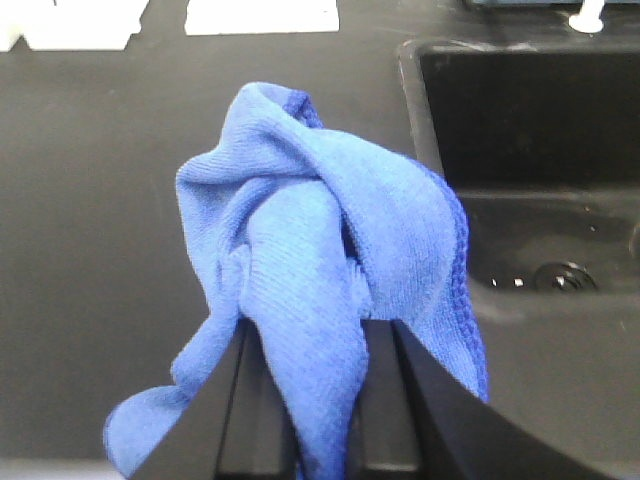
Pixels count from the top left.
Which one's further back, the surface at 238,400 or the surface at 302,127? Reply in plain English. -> From the camera's viewpoint, the farther of the surface at 238,400 and the surface at 302,127 is the surface at 302,127.
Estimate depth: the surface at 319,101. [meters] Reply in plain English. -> Measured from the camera, the surface at 319,101 is 0.600 meters away.
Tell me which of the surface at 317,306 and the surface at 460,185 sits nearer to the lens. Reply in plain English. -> For the surface at 317,306 versus the surface at 460,185, closer to the camera is the surface at 317,306.
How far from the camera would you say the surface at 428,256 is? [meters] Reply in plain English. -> The picture puts the surface at 428,256 at a depth of 0.130 meters.
